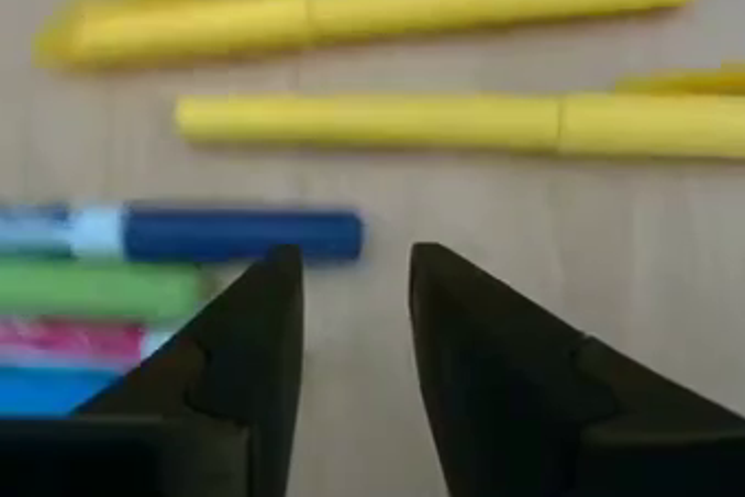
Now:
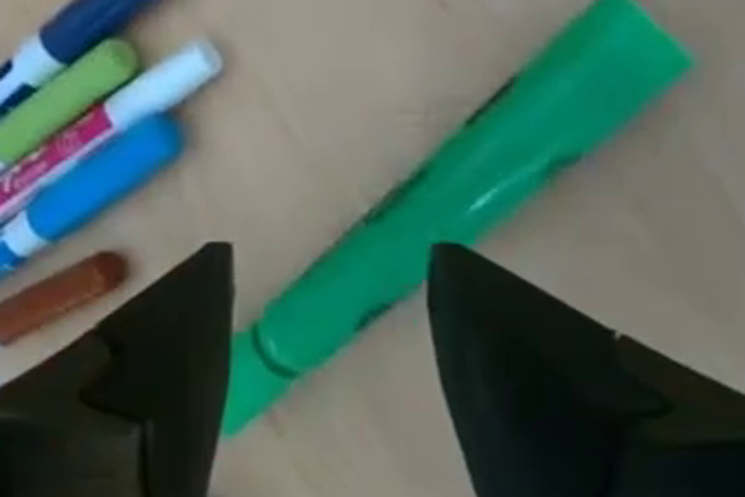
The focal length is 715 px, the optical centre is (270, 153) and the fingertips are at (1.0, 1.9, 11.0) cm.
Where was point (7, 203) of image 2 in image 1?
out of view
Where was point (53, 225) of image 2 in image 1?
out of view
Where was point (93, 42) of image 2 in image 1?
[173, 258]
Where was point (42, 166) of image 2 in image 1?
[24, 341]
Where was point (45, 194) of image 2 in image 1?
[2, 372]
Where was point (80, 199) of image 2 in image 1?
[37, 402]
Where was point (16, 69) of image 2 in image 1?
[70, 226]
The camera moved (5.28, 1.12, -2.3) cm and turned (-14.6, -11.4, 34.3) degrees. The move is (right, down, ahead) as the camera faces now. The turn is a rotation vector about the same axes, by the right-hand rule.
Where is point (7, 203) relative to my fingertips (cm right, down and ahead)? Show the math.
In image 1: out of view, so can't triangulate
Depth ≈ 17.9 cm
Right of the camera = (x − centre x) × depth / focal length = (7 − 270) × 17.9 / 715 = -6.6 cm
Down from the camera = (y − centre y) × depth / focal length = (203 − 153) × 17.9 / 715 = 1.3 cm
Offset = (right, down, depth) − fingertips = (-6.6, 1.3, 17.9) − (1.0, 1.9, 11.0) = (-7.6, -0.6, 6.9) cm
Between the fingers? no
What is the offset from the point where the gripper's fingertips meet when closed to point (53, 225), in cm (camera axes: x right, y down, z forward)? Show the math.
In image 1: out of view, so can't triangulate
Depth ≈ 17.2 cm
Right of the camera = (x − centre x) × depth / focal length = (53 − 270) × 17.2 / 715 = -5.2 cm
Down from the camera = (y − centre y) × depth / focal length = (225 − 153) × 17.2 / 715 = 1.7 cm
Offset = (right, down, depth) − fingertips = (-5.2, 1.7, 17.2) − (1.0, 1.9, 11.0) = (-6.2, -0.2, 6.2) cm
Between the fingers? no
